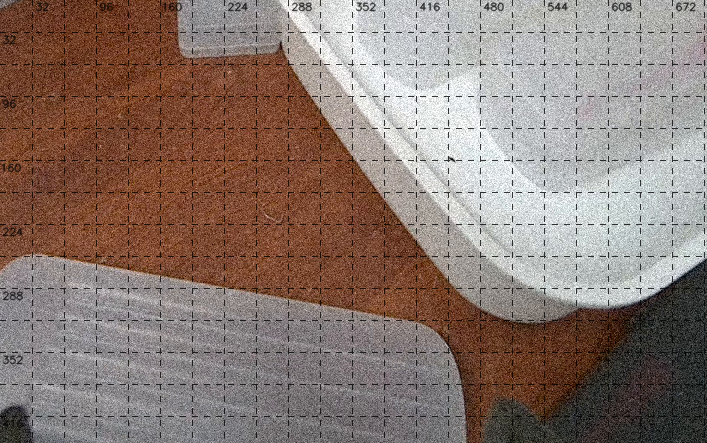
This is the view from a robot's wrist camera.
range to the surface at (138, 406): 22.9 centimeters
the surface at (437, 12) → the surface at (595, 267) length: 15.6 centimeters
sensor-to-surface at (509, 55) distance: 31.0 centimeters
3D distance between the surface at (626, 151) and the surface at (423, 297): 14.1 centimeters
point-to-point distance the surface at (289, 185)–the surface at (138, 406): 13.1 centimeters
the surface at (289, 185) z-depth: 30.8 centimeters
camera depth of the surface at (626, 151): 33.0 centimeters
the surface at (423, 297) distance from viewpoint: 29.3 centimeters
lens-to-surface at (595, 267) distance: 31.2 centimeters
